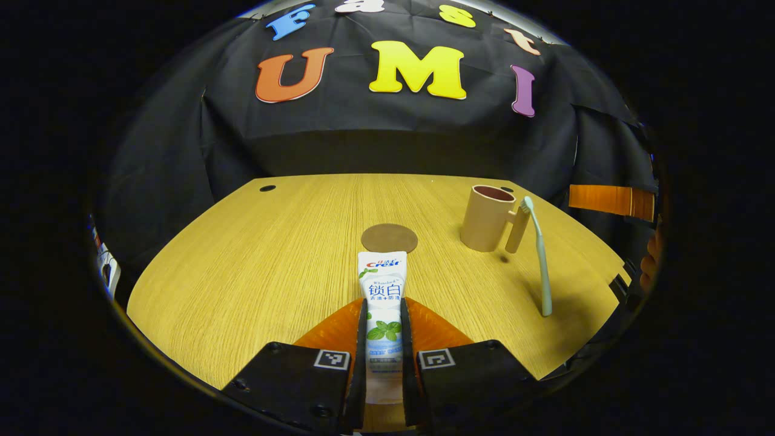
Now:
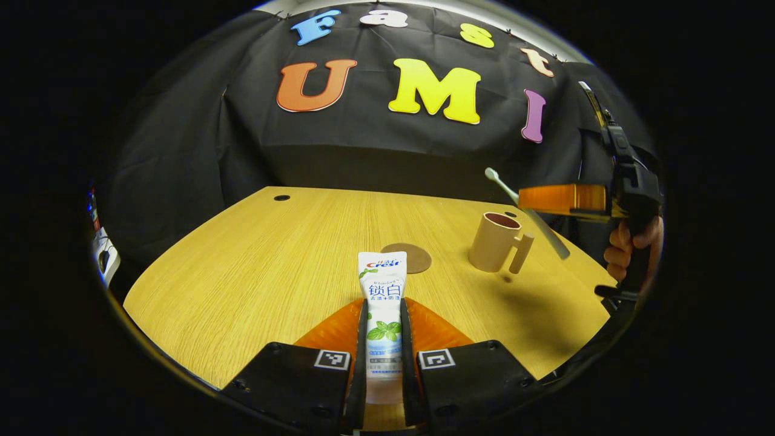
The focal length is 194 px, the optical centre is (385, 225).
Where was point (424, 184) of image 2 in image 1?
[413, 163]
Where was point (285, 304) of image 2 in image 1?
[262, 295]
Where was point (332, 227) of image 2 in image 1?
[314, 212]
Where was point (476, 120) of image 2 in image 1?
[462, 95]
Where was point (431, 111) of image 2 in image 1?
[414, 89]
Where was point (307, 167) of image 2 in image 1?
[291, 155]
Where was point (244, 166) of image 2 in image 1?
[230, 161]
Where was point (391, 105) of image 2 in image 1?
[372, 86]
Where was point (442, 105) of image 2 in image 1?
[425, 82]
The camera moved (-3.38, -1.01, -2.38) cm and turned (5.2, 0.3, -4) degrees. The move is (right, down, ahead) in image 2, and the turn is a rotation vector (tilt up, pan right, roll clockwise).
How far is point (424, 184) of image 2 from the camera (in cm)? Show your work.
In image 1: (413, 163)
Lens distortion: too large to triangulate
Estimated depth ≈ 69.6 cm
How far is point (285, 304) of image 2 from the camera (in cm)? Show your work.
In image 1: (262, 295)
Lens distortion: too large to triangulate
Estimated depth ≈ 21.0 cm
